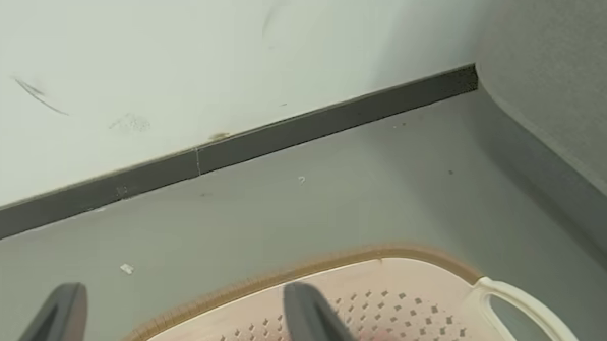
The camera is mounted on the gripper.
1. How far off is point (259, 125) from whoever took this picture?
Looks like 64.4 centimeters.
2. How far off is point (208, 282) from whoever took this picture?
Looks like 52.2 centimeters.
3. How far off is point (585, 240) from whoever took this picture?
Looks like 59.2 centimeters.
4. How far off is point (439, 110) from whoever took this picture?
Looks like 75.9 centimeters.
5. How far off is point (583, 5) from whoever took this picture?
Looks like 46.3 centimeters.
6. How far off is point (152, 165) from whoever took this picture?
Looks like 59.9 centimeters.
